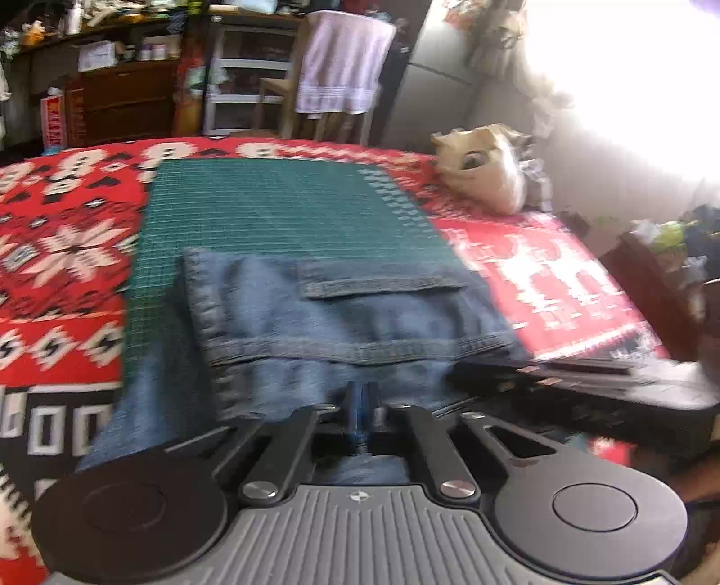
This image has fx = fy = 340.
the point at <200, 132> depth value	51 inches
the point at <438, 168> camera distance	19 inches
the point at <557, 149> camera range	51 inches
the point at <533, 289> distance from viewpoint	14 inches
